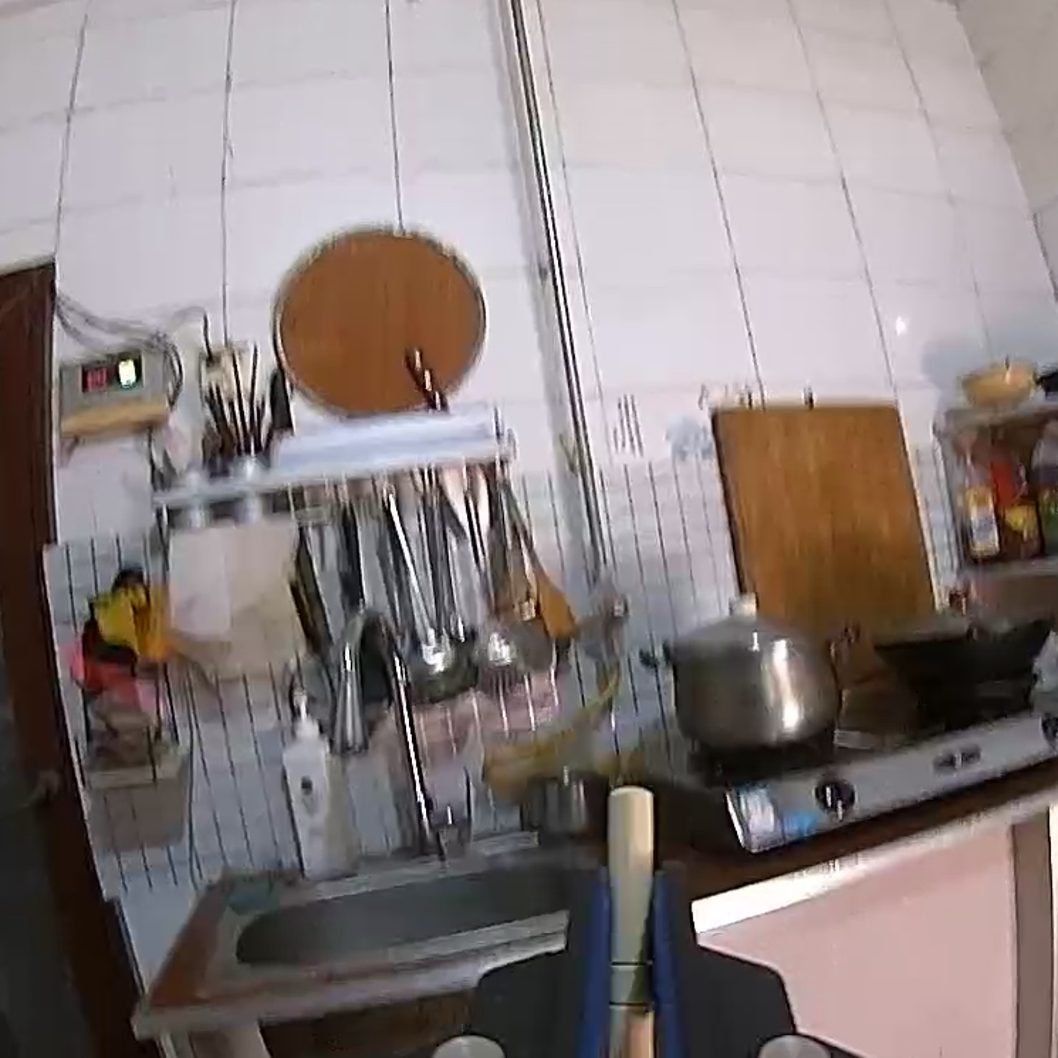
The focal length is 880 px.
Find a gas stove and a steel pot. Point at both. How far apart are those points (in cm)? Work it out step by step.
Gas stove: at (837, 790), depth ≈ 110.4 cm
Steel pot: at (750, 680), depth ≈ 119.6 cm
Difference across the image ≈ 17.3 cm
Depth difference = 119.6 - 110.4 = 9.2 cm
Total distance = sqrt(difference across the image^2 + depth difference^2) = sqrt(17.3^2 + 9.2^2) = 19.6 cm
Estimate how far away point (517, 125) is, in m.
1.50
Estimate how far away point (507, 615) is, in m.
1.42
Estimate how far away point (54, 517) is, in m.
1.24
